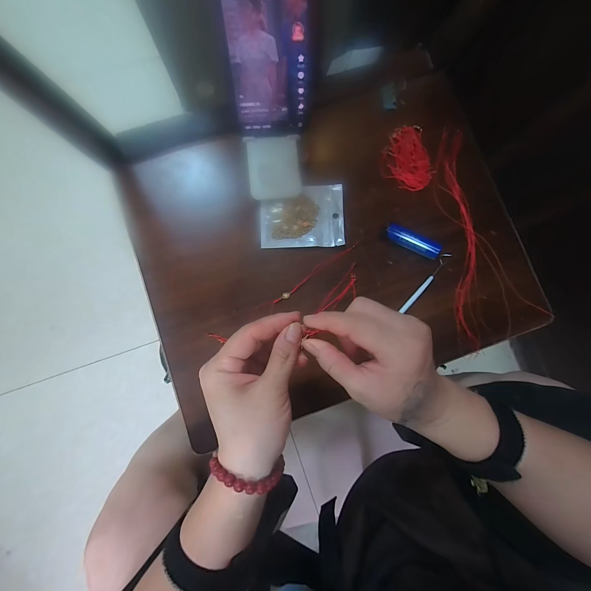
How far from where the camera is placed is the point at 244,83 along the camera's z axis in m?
0.275

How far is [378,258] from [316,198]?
0.113 meters

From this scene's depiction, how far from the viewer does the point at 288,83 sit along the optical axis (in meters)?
0.277

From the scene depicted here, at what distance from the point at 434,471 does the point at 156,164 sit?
20.92 inches

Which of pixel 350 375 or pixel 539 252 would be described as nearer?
pixel 350 375

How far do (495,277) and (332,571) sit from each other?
1.422 feet

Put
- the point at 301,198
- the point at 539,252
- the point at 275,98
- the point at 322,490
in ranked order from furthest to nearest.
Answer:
1. the point at 322,490
2. the point at 539,252
3. the point at 301,198
4. the point at 275,98

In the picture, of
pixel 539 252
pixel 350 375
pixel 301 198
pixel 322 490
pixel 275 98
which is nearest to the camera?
pixel 350 375

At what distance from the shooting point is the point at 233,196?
37.3 centimetres

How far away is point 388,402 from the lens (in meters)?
0.198

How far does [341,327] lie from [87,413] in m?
0.829

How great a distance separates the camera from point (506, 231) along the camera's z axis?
369mm

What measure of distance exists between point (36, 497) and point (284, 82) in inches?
41.67

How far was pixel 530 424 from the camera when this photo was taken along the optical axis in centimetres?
23.2

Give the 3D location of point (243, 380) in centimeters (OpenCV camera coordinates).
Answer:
(-4.0, 6.6, 21.3)

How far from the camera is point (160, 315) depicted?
13.28 inches

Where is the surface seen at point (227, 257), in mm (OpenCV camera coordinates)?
(-89, -51, 364)

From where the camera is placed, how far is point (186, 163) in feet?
1.205

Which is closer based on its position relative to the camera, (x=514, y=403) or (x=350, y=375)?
(x=350, y=375)

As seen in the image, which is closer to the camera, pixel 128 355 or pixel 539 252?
pixel 539 252

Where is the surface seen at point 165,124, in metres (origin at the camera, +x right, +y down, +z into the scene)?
(-0.173, -0.227, 0.364)

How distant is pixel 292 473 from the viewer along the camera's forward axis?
0.703 meters

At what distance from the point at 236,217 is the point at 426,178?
25.9cm
